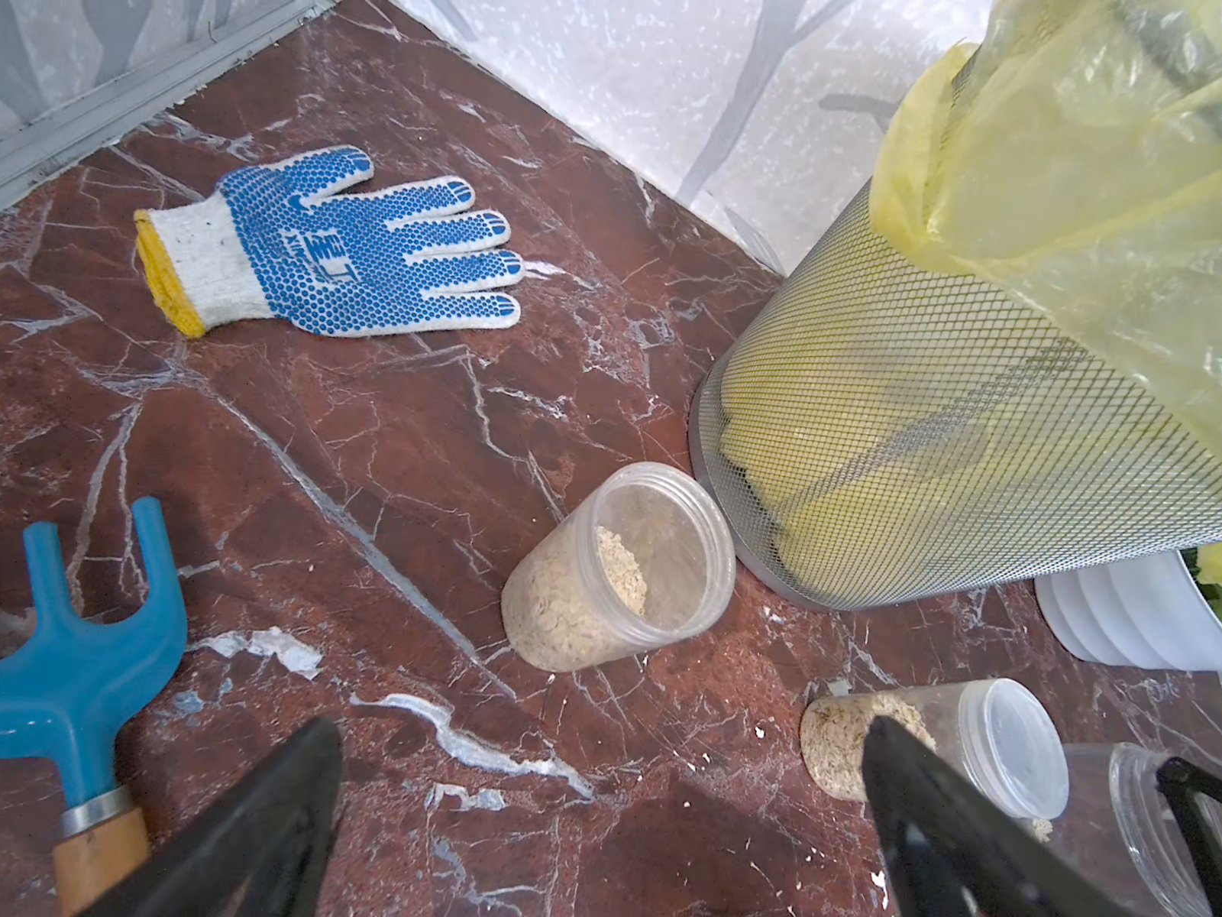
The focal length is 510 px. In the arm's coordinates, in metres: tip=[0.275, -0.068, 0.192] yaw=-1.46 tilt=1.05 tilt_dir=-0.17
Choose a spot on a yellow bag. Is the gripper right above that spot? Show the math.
Yellow bag: pixel (1121, 176)
Where the gripper would land: (436, 760)
Offset right in the image ≈ 0.121 m
Offset up in the image ≈ 0.129 m
Image right, in the arm's axes = (cos(yaw), sin(yaw)) = (cos(-1.46), sin(-1.46)) = (0.111, -0.994)
Image up, in the arm's axes = (-sin(yaw), cos(yaw)) = (0.994, 0.111)
Move = offset right * image right + offset up * image up = 0.121 * (0.111, -0.994) + 0.129 * (0.994, 0.111) = (0.142, -0.106) m
New position = tip + move = (0.275, -0.068) + (0.142, -0.106) = (0.417, -0.174) m
Distance to move = sqrt(0.142^2 + (-0.106)^2) = 0.177 m
Lined up (within 0.02 m)? 0.177 >= 0.02, so no
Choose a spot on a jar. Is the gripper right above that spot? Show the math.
Jar: pixel (657, 510)
Where the gripper would land: (436, 760)
Offset right in the image ≈ 0.056 m
Offset up in the image ≈ 0.082 m
Image right, in the arm's axes = (cos(yaw), sin(yaw)) = (cos(-1.46), sin(-1.46)) = (0.111, -0.994)
Image up, in the arm's axes = (-sin(yaw), cos(yaw)) = (0.994, 0.111)
Move = offset right * image right + offset up * image up = 0.056 * (0.111, -0.994) + 0.082 * (0.994, 0.111) = (0.088, -0.047) m
New position = tip + move = (0.275, -0.068) + (0.088, -0.047) = (0.363, -0.115) m
Distance to move = sqrt(0.088^2 + (-0.047)^2) = 0.100 m
Lined up (within 0.02 m)? 0.100 >= 0.02, so no
